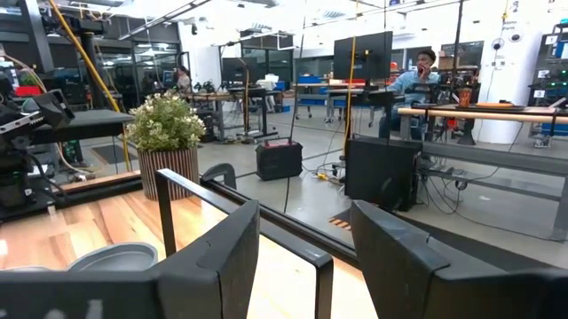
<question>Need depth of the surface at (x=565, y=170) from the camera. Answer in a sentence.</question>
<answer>The depth of the surface at (x=565, y=170) is 6.4 feet.</answer>
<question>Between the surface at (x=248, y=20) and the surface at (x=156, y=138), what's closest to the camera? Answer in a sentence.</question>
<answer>In this photo, of the surface at (x=248, y=20) and the surface at (x=156, y=138), the one closer to the camera is the surface at (x=156, y=138).</answer>
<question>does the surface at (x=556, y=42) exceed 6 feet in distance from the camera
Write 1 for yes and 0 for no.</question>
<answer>1</answer>
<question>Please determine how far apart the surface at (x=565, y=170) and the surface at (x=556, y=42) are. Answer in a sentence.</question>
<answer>From the surface at (x=565, y=170) to the surface at (x=556, y=42) it is 8.8 feet.</answer>
